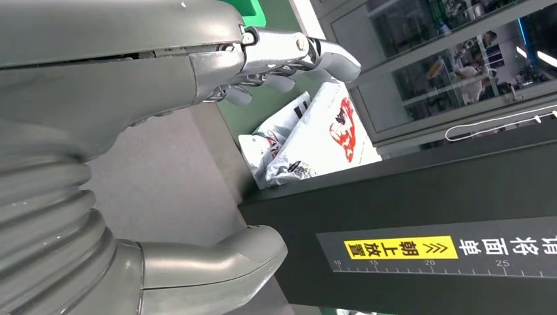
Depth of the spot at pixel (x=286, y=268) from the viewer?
It's about 323 mm away.

